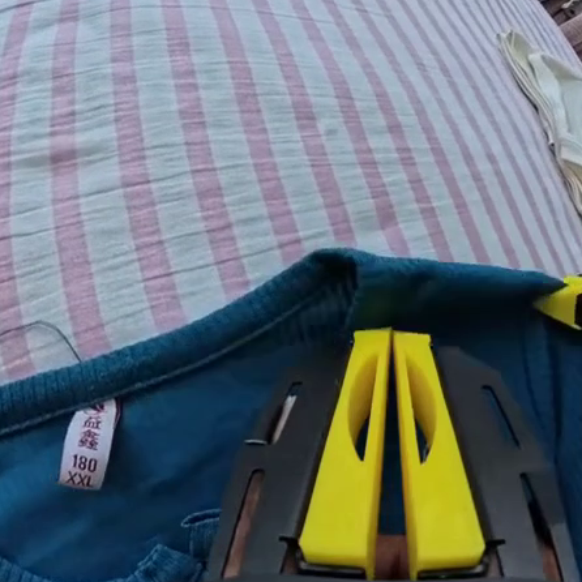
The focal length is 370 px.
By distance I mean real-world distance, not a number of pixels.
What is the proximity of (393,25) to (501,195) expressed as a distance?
249mm

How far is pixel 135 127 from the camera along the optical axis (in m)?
0.237

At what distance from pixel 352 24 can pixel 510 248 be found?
0.990 ft

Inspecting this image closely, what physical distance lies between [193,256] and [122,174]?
74 millimetres

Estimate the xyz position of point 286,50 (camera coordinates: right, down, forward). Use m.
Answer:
(-0.014, -0.218, 0.304)

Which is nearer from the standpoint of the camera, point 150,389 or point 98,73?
point 150,389

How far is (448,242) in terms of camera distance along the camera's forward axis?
0.307 m

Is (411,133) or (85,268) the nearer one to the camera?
(85,268)

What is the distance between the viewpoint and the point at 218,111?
26.3 cm

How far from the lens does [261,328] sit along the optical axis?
22.3cm

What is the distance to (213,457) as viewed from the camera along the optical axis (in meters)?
0.191

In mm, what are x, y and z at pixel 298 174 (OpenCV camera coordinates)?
(3, -87, 273)

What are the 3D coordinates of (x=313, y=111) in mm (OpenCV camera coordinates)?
(13, -151, 295)

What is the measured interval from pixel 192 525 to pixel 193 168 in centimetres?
21.6

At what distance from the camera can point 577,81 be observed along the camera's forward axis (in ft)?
1.677

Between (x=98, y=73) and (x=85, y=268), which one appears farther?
(x=98, y=73)

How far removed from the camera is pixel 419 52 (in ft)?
1.252

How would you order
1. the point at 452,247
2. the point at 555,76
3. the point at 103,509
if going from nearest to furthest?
the point at 103,509 → the point at 452,247 → the point at 555,76

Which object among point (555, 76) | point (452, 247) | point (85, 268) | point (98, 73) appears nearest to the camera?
point (85, 268)

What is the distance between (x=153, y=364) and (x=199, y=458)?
56 millimetres

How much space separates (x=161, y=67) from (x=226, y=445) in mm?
272

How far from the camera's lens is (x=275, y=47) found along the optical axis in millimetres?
301

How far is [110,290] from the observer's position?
205 mm
